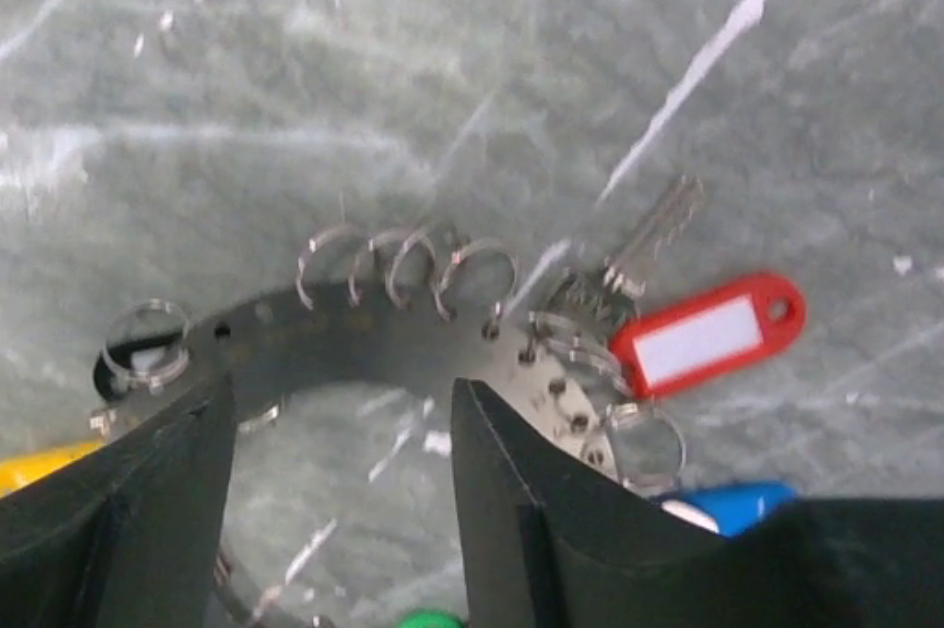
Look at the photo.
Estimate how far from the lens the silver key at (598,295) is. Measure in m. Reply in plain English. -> In this image, the depth of the silver key at (598,295) is roughly 0.199 m.
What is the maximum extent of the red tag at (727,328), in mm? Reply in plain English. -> The longest visible dimension of the red tag at (727,328) is 46 mm.
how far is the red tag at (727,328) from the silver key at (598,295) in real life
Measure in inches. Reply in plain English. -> Between the silver key at (598,295) and the red tag at (727,328), the distance is 1.3 in.
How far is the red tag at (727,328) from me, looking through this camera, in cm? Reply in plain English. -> Measured from the camera, the red tag at (727,328) is 19.7 cm away.
